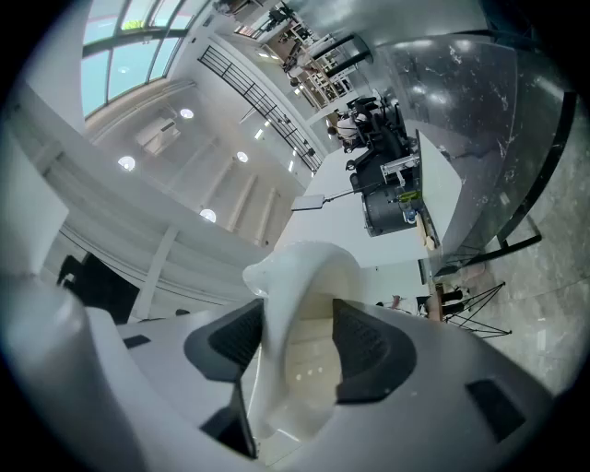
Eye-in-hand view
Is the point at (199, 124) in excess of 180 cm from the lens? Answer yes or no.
Yes

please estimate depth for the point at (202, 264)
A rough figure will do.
148 cm

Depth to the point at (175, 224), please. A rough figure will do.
123 cm

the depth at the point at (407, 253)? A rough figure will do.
112 cm

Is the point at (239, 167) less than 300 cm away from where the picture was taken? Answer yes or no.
No

